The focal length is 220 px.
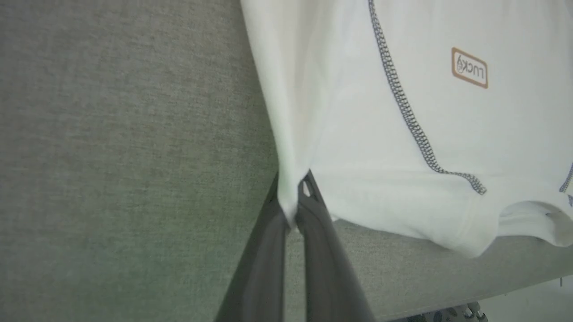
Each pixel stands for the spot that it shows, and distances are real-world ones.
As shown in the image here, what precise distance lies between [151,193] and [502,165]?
278 mm

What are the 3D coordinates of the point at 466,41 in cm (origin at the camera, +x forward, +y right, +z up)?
(18.1, 15.6, 9.5)

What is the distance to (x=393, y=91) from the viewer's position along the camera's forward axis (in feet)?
0.511

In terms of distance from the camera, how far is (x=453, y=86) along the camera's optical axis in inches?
6.93

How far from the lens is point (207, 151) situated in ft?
0.333

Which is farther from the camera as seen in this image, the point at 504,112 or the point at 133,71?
the point at 504,112

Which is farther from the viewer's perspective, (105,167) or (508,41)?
(508,41)

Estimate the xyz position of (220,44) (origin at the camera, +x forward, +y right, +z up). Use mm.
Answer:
(105, -30, 52)

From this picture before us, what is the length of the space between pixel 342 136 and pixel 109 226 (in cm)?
12.6

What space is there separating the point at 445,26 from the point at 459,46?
22 millimetres

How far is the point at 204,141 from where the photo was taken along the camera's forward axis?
0.101 m

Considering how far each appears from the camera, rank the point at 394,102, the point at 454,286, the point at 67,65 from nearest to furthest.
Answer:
1. the point at 67,65
2. the point at 394,102
3. the point at 454,286

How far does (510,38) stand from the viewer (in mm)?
202

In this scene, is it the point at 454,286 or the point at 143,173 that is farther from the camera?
the point at 454,286

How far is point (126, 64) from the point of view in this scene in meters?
0.092

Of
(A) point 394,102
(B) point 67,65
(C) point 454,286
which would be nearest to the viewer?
(B) point 67,65

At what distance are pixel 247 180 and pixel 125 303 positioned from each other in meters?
0.075

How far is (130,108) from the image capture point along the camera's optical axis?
0.302 ft

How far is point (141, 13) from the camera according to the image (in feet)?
0.310

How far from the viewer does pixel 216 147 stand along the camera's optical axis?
103 millimetres

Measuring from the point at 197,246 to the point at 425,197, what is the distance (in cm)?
15.8

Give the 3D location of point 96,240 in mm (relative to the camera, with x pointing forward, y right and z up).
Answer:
(88, -77, -37)
